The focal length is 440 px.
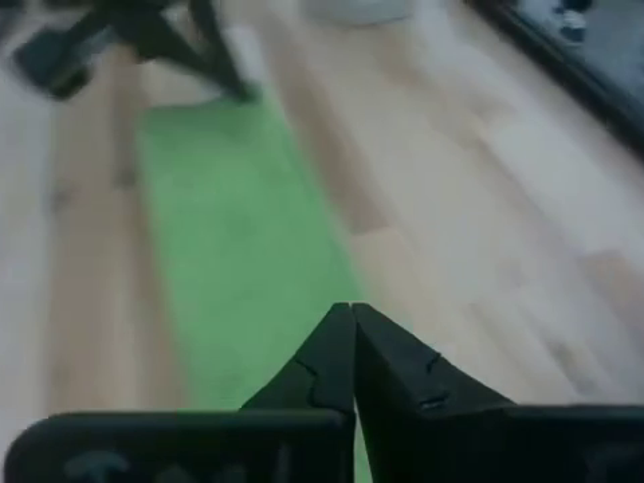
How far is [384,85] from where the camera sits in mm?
360

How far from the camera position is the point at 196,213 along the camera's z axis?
0.273 meters

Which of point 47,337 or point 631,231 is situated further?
point 631,231

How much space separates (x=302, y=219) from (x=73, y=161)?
168 millimetres

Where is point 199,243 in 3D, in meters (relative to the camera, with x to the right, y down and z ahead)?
(-0.074, 0.001, 0.260)

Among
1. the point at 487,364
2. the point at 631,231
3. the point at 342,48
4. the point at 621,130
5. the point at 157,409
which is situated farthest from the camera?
the point at 342,48

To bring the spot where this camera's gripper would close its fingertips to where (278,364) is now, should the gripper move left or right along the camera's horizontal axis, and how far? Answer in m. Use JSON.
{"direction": "left", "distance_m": 0.029}

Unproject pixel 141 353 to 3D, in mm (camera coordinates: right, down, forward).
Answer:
(-92, 57, 218)

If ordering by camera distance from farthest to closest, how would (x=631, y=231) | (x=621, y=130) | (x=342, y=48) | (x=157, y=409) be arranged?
1. (x=342, y=48)
2. (x=621, y=130)
3. (x=631, y=231)
4. (x=157, y=409)

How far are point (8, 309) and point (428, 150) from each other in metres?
0.280

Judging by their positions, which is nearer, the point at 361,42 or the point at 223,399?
the point at 223,399

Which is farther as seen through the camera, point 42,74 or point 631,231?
point 631,231

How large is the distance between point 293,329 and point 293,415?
197 mm

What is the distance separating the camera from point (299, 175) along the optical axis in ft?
0.972

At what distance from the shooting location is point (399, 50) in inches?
15.46

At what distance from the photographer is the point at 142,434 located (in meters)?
0.034

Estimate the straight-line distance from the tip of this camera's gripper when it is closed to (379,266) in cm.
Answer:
14.9

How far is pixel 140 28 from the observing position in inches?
9.45

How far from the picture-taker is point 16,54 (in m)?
0.225

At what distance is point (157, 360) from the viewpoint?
217 mm

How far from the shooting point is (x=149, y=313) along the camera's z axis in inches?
9.12

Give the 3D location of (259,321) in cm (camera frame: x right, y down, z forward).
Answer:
(-3.3, 4.2, 23.2)

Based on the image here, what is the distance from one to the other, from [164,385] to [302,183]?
0.496 feet

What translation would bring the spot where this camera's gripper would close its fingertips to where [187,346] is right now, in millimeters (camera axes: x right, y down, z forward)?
(-76, 35, 112)

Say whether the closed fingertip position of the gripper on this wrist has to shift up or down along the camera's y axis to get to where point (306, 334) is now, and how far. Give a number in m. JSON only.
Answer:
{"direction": "down", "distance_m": 0.030}

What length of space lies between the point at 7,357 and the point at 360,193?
0.716 feet

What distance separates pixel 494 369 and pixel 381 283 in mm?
72
